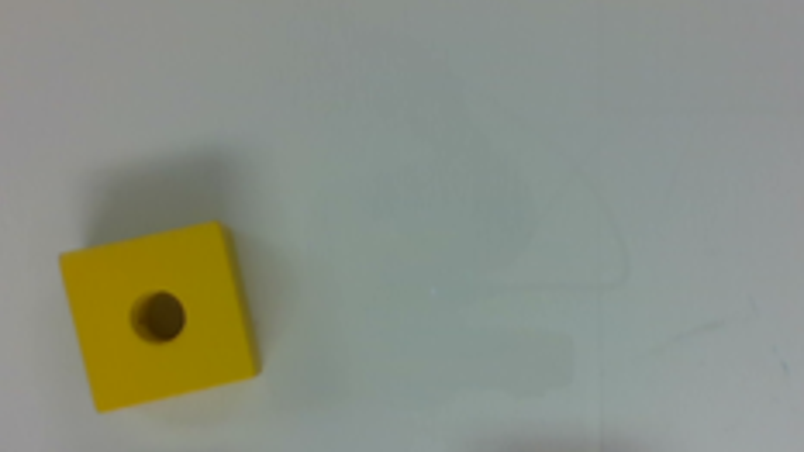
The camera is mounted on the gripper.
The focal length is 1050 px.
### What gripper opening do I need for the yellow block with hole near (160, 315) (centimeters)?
about 4.9 centimeters

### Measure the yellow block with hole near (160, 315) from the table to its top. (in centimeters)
about 2.9 centimeters

